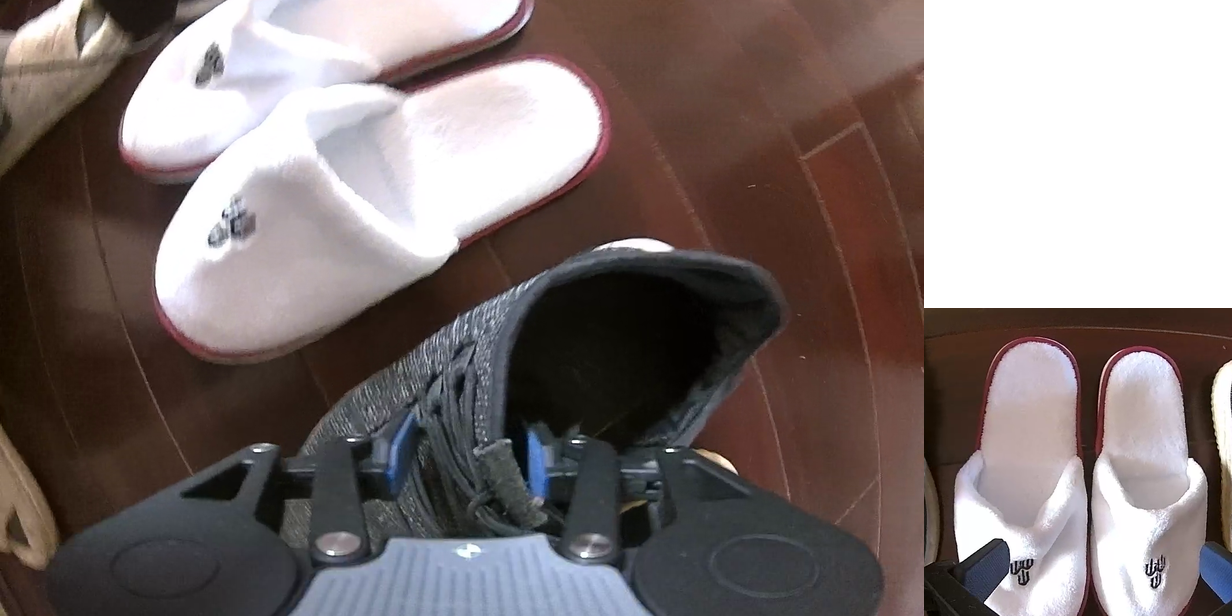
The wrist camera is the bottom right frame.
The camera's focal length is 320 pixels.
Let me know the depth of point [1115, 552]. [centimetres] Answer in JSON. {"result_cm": 25.9}
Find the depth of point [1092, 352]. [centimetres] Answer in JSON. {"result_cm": 30.6}
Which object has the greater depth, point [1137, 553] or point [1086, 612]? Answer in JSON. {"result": "point [1086, 612]"}
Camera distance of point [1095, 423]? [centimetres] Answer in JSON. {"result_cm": 30.3}
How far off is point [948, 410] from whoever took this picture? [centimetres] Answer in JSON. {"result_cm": 27.8}
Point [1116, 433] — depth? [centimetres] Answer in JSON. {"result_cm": 28.4}
